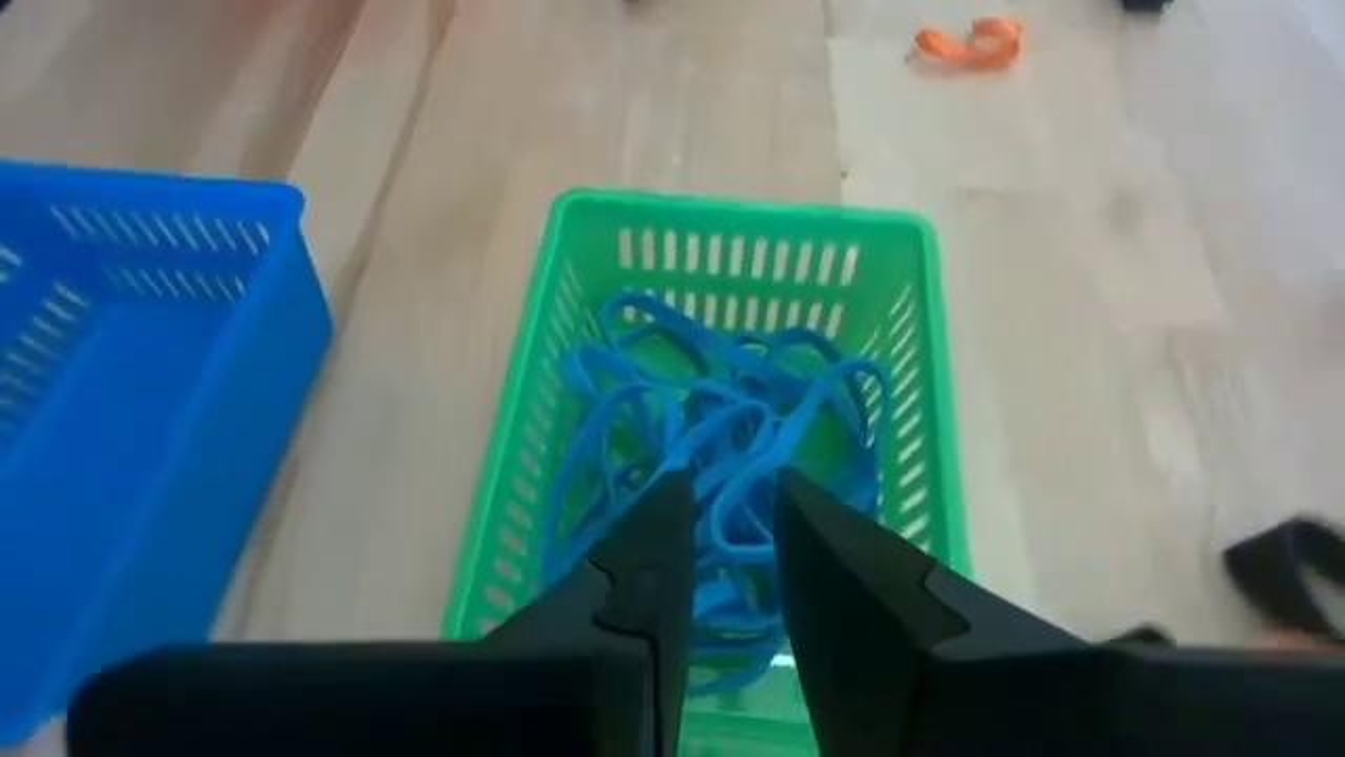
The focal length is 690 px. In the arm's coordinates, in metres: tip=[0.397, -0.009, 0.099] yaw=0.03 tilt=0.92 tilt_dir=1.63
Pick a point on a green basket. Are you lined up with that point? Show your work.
Green basket: at (763, 266)
Spot straight below the gripper: (727, 607)
Gap right in the image: about 0.014 m
Gap up in the image: about 0.104 m
Image right, in the arm's axes = (cos(yaw), sin(yaw)) = (cos(0.03), sin(0.03)) = (1.000, 0.030)
Image up, in the arm's axes = (-sin(yaw), cos(yaw)) = (-0.030, 1.000)
Move = gap right * image right + gap up * image up = 0.014 * (1.000, 0.030) + 0.104 * (-0.030, 1.000) = (0.011, 0.104) m
New position = tip + move = (0.397, -0.009) + (0.011, 0.104) = (0.408, 0.095) m
Distance to move = sqrt(0.011^2 + 0.104^2) = 0.105 m
Lined up (within 0.02 m)? 0.105 >= 0.02, so no
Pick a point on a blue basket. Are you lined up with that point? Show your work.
Blue basket: at (164, 322)
Spot straight below the gripper: (727, 607)
Gap right in the image: about -0.202 m
Gap up in the image: about 0.106 m
Image right, in the arm's axes = (cos(yaw), sin(yaw)) = (cos(0.03), sin(0.03)) = (1.000, 0.030)
Image up, in the arm's axes = (-sin(yaw), cos(yaw)) = (-0.030, 1.000)
Move = gap right * image right + gap up * image up = -0.202 * (1.000, 0.030) + 0.106 * (-0.030, 1.000) = (-0.205, 0.100) m
New position = tip + move = (0.397, -0.009) + (-0.205, 0.100) = (0.192, 0.091) m
Distance to move = sqrt((-0.205)^2 + 0.100^2) = 0.228 m
Lined up (within 0.02 m)? 0.228 >= 0.02, so no
